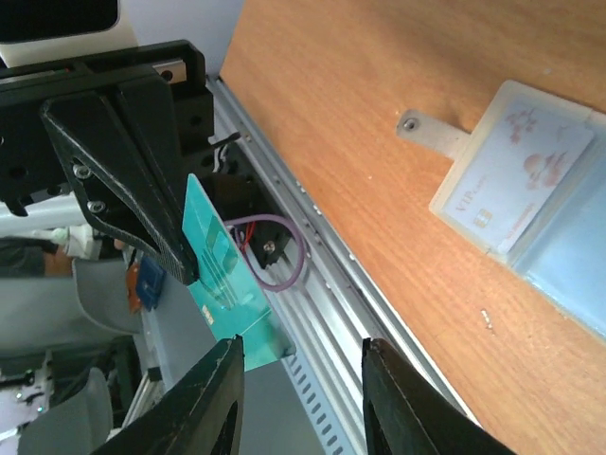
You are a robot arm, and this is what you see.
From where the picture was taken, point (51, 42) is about 14 cm away.
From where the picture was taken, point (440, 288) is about 28 cm away.
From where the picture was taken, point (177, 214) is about 14 cm away.
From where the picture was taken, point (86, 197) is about 16 cm away.
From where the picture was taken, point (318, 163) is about 40 cm away.
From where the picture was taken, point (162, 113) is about 15 cm away.
